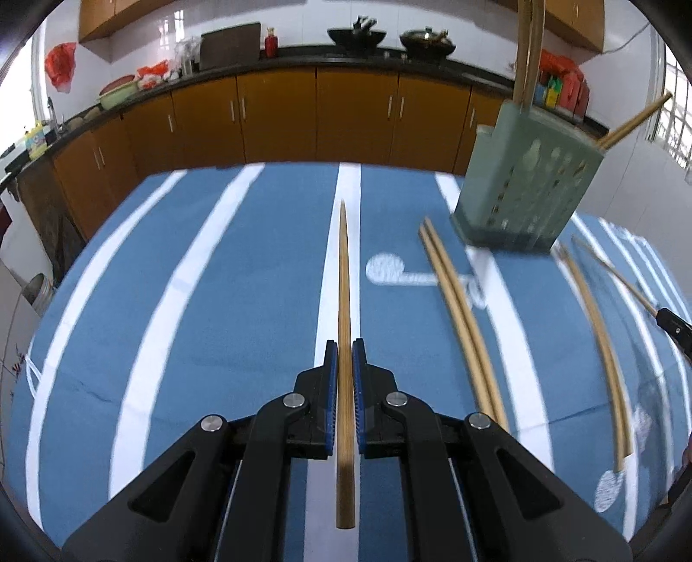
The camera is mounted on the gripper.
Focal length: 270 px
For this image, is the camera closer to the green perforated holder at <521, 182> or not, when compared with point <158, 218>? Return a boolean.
true
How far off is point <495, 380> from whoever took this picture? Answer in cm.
15.1 centimeters
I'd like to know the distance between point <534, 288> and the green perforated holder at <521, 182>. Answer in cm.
10.1 centimeters
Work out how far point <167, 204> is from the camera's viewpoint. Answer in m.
0.272 meters
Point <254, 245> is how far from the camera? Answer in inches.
8.9 inches
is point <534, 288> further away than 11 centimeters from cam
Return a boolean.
true
